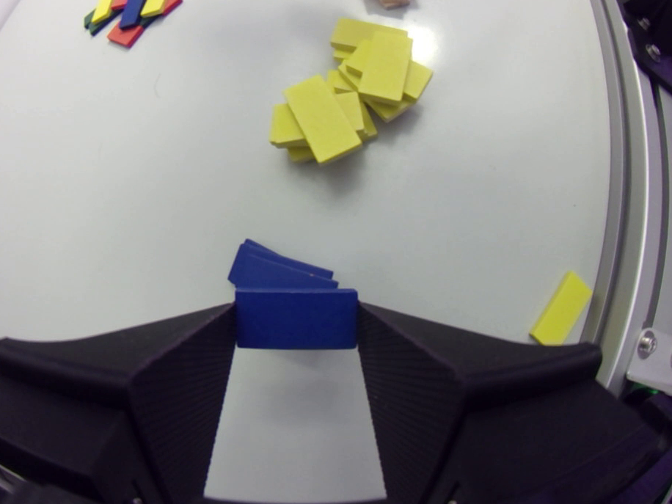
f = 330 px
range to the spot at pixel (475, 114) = 7 in.
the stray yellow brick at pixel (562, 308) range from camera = 6 in.
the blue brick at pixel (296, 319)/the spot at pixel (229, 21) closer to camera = The blue brick at pixel (296, 319).
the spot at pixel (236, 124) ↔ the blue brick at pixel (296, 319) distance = 5 in.
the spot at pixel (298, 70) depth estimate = 7 in.
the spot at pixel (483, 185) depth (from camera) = 6 in.
